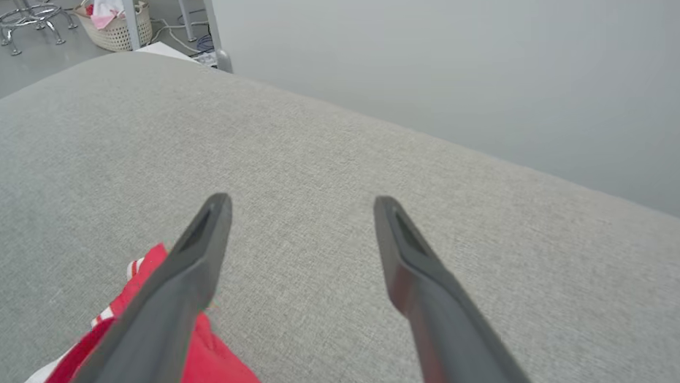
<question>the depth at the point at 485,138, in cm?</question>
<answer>In this image, the depth of the point at 485,138 is roughly 61.0 cm.</answer>
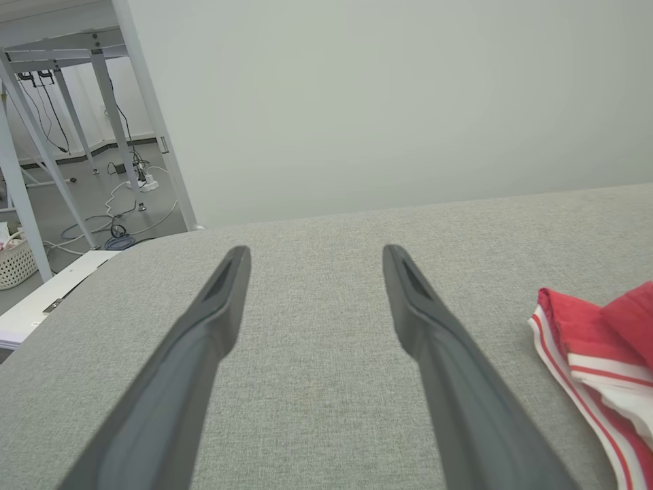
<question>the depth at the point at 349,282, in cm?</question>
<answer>In this image, the depth of the point at 349,282 is roughly 33.5 cm.</answer>
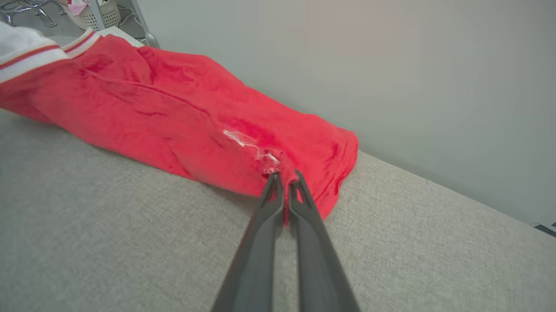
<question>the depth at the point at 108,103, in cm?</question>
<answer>In this image, the depth of the point at 108,103 is roughly 21.2 cm.</answer>
